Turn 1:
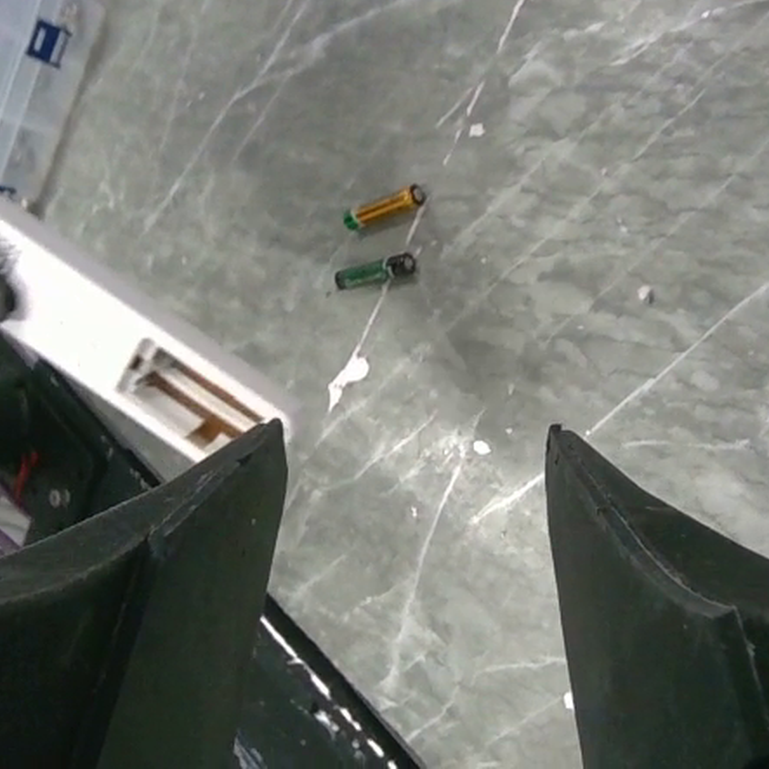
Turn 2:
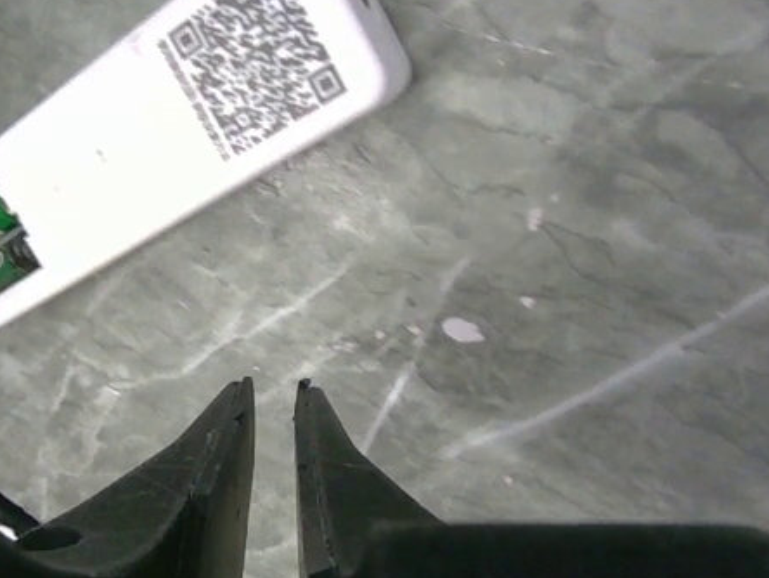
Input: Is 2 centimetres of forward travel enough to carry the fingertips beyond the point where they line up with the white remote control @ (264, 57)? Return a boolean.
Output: false
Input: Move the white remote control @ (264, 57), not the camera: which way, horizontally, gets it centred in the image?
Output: right
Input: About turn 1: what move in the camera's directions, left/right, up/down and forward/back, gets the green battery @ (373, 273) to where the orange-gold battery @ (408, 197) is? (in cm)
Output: 1.7 centimetres right, 3.4 centimetres up, 1.1 centimetres back
